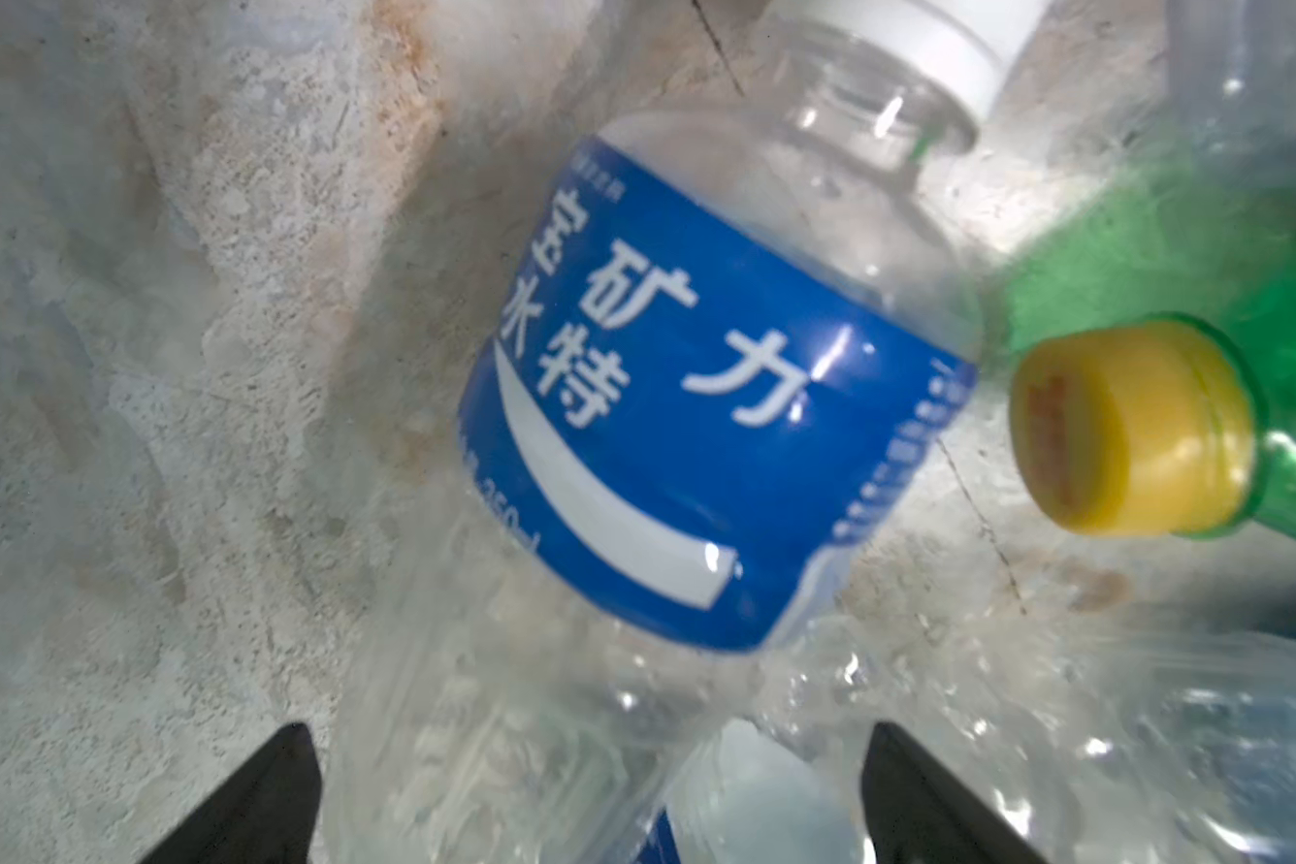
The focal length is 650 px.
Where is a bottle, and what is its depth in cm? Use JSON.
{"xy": [728, 367], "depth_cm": 7.7}
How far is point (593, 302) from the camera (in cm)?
8.2
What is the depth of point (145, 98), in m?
0.12
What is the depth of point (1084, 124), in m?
0.12
